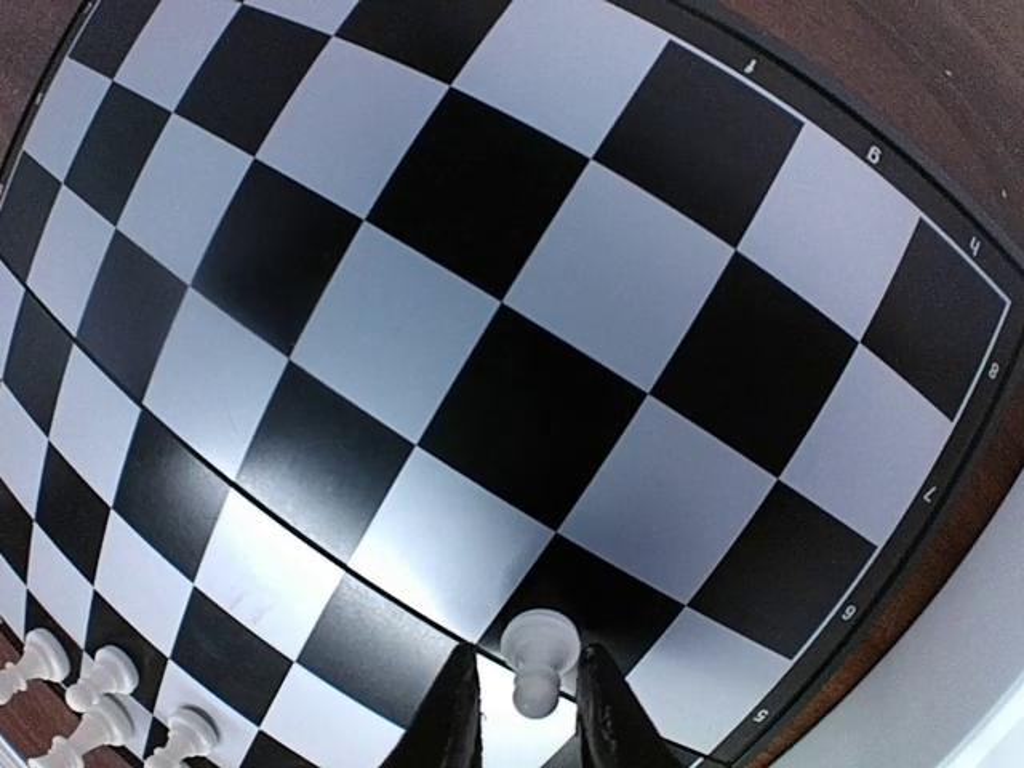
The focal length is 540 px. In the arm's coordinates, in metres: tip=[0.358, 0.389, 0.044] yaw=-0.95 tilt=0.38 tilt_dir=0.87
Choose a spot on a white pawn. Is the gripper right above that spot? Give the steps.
White pawn: at (541, 648)
Spot straight below the gripper: (528, 670)
Error right in the image ≈ 0.002 m
Error up in the image ≈ 0.002 m
Image right, in the arm's axes = (cos(yaw), sin(yaw)) = (cos(-0.95), sin(-0.95)) = (0.582, -0.813)
Image up, in the arm's axes = (-sin(yaw), cos(yaw)) = (0.813, 0.582)
Move = error right × image right + error up × image up = 0.002 × (0.582, -0.813) + 0.002 × (0.813, 0.582) = (0.003, 0.000) m
New position = tip + move = (0.358, 0.389) + (0.003, 0.000) = (0.361, 0.389) m
Length of the move = √(0.003² + 0.000²) = 0.003 m
Lined up (within 0.02 m)? 0.003 < 0.02, so yes
